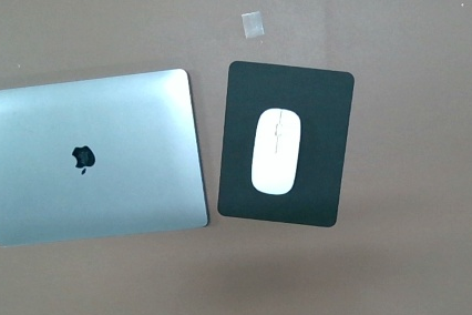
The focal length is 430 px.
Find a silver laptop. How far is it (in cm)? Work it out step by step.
Location: (92, 158)
Edges: (76, 81), (95, 236)
Size in pixels = √((95 - 76)² + (236 - 81)²) = 156 px
Real size ≈ 20.8 cm
Depth = focal length · real size / size in pixels = 430 · 20.8 / 156 = 57.3 cm
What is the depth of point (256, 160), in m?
0.565
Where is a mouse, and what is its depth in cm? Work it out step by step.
Location: (277, 139)
Edges: (271, 194), (280, 108)
Size in pixels = √((280 - 271)² + (194 - 108)²) = 86 px
Real size ≈ 11.3 cm
Depth = focal length · real size / size in pixels = 430 · 11.3 / 86 = 56.5 cm
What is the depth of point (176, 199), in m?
0.575
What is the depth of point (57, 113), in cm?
56.0
